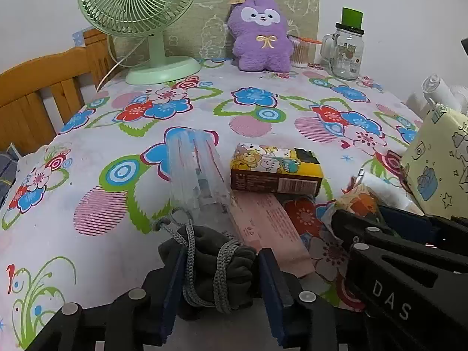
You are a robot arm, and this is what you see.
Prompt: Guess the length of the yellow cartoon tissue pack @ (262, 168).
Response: 7.3 centimetres

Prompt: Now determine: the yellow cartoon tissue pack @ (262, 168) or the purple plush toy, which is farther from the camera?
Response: the purple plush toy

